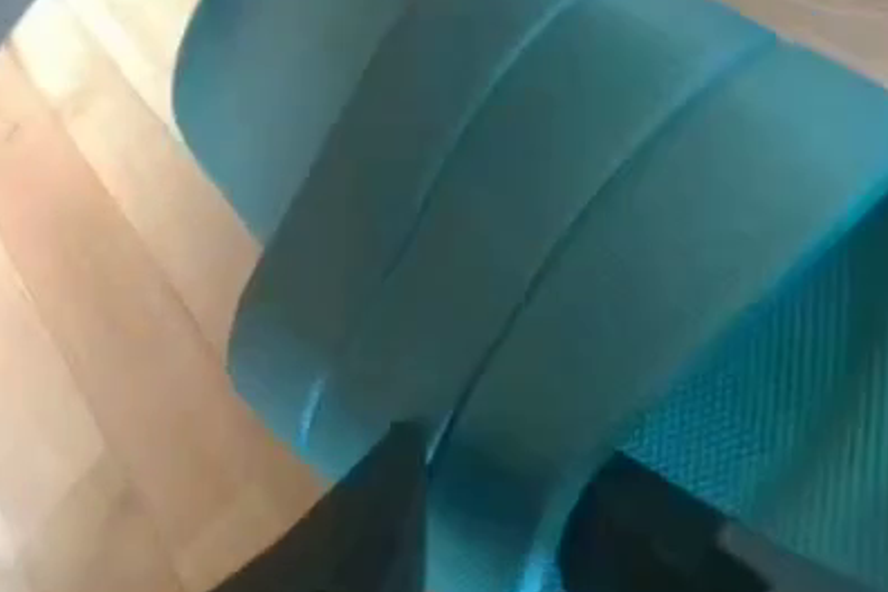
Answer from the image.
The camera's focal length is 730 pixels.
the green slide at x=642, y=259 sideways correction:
0.7in to the right
